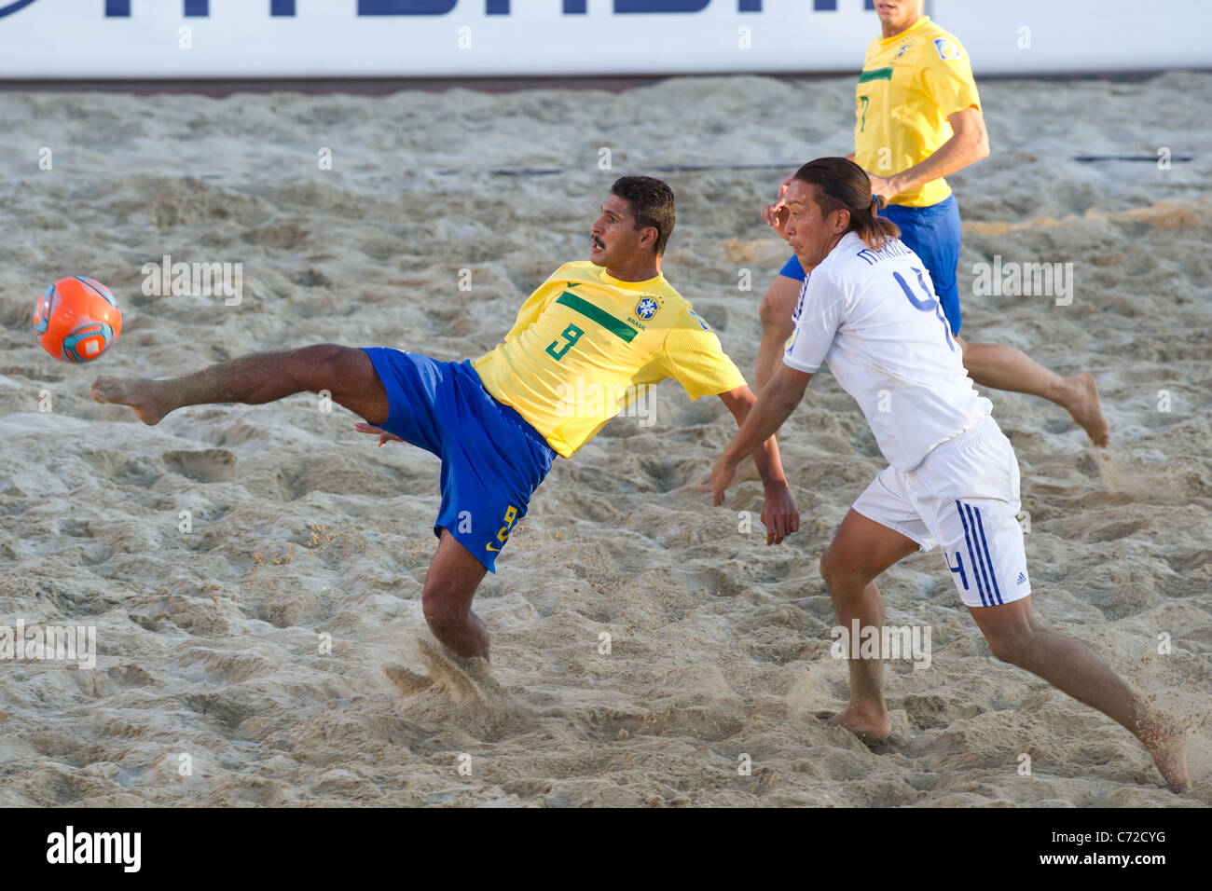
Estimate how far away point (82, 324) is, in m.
7.172
